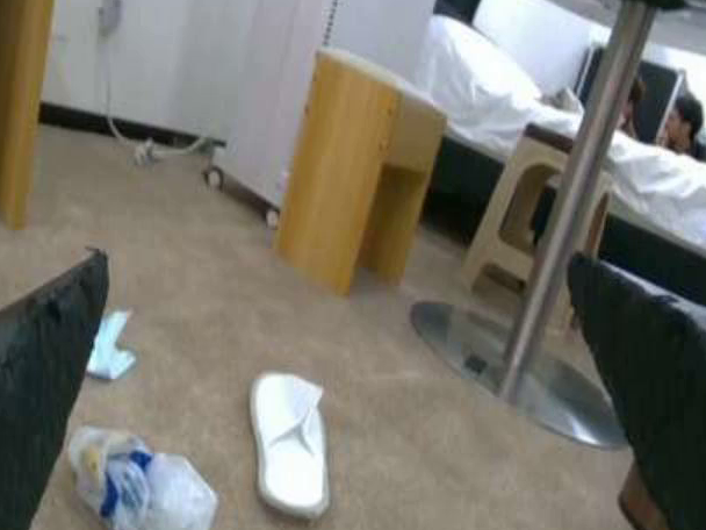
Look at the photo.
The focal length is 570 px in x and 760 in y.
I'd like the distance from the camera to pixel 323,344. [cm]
Approx. 110 centimetres
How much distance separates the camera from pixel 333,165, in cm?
Approx. 138 centimetres
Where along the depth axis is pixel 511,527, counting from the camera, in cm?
Approx. 84 centimetres
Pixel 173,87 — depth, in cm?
Approx. 197 centimetres
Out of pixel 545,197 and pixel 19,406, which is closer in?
Pixel 19,406
